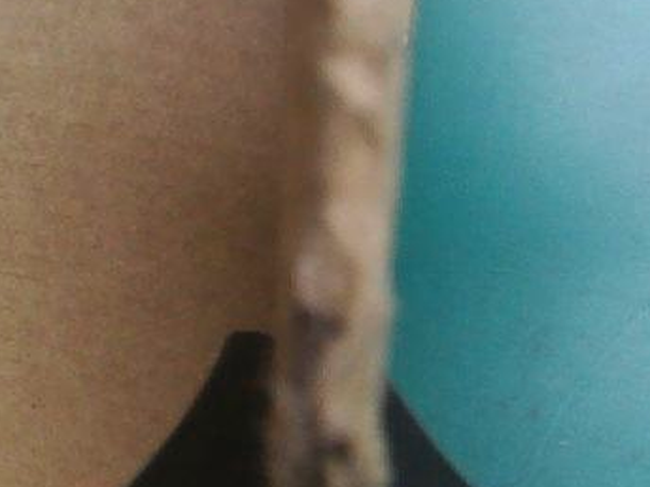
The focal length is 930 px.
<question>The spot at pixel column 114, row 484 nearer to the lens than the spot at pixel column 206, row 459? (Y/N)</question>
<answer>N</answer>
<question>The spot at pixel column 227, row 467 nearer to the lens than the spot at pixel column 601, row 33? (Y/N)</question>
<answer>Y</answer>
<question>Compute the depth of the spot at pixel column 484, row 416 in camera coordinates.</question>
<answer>193 mm</answer>
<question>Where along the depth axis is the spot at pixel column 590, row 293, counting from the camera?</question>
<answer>184 mm</answer>
